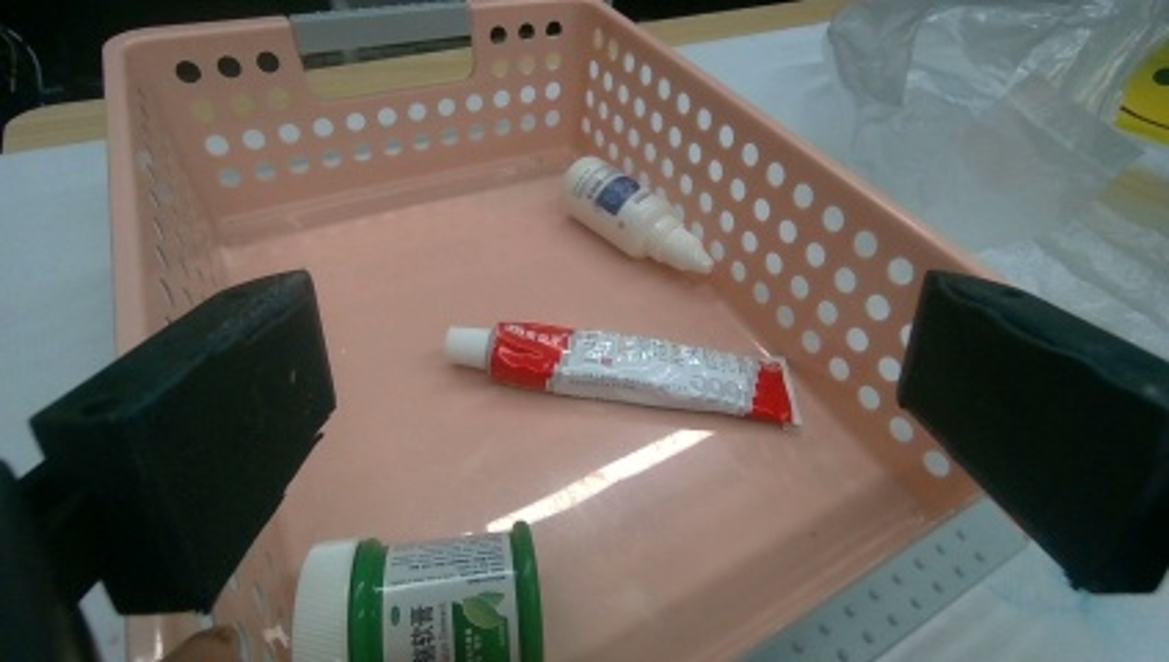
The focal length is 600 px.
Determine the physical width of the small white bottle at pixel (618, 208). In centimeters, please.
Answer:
2.8 cm
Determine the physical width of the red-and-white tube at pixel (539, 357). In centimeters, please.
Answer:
2.4 cm
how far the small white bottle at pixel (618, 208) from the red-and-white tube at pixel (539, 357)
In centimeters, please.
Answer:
8.9 cm
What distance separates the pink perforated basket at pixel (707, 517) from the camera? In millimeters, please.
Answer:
198 mm
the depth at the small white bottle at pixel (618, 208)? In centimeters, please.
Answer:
27.1 cm
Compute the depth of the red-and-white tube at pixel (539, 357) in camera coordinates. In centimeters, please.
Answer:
22.0 cm
